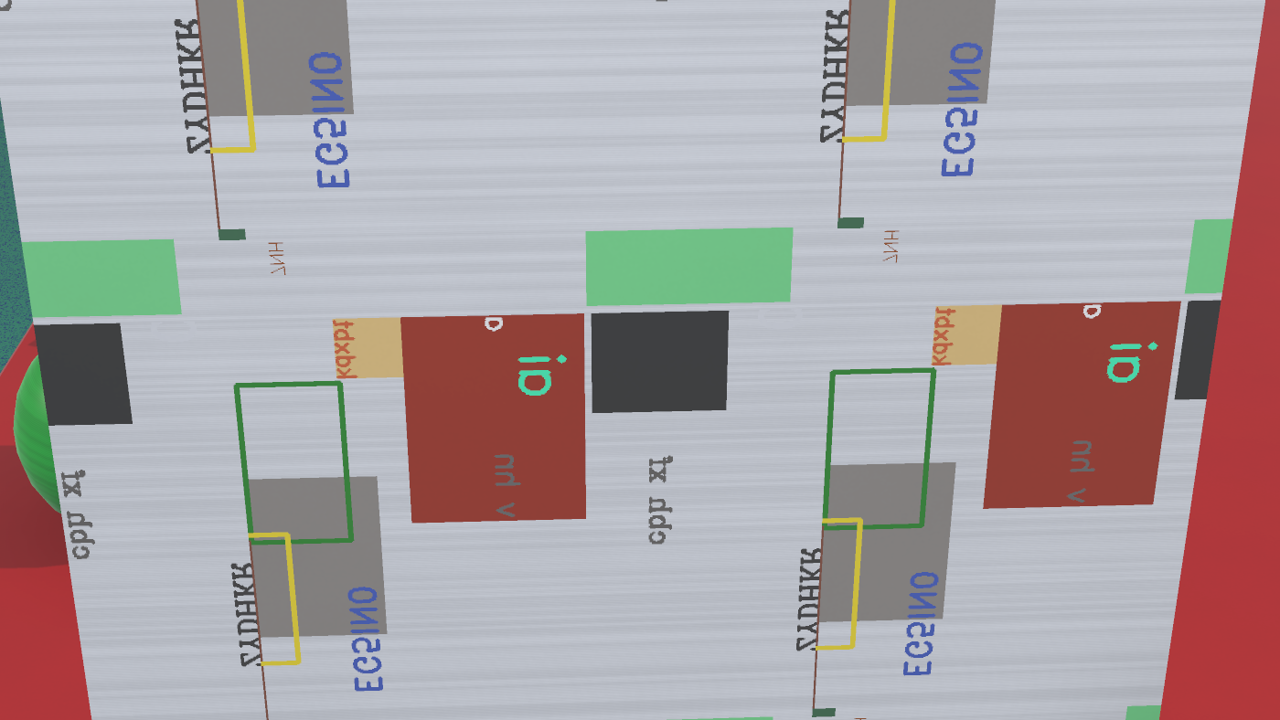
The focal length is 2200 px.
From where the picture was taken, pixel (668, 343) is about 0.375 m away.
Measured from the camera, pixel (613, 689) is 0.409 m away.
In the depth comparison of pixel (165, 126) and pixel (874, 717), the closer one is pixel (165, 126).
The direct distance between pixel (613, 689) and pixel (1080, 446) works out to 0.097 m.
